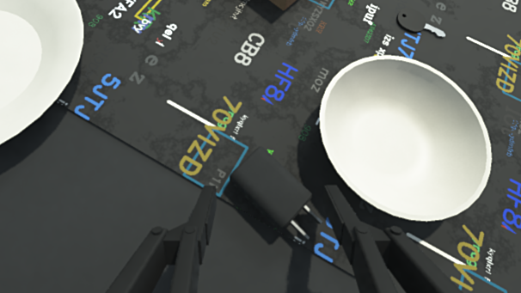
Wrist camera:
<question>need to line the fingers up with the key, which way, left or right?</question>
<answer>right</answer>
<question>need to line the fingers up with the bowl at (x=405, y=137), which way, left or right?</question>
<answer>right</answer>
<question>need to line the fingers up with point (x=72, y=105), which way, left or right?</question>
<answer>left</answer>
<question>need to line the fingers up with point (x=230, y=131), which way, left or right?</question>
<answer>left</answer>
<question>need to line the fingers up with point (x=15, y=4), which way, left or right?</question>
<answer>left</answer>
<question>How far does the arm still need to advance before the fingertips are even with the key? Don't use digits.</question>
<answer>twelve centimetres</answer>
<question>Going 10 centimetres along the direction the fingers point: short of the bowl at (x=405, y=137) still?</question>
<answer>no</answer>
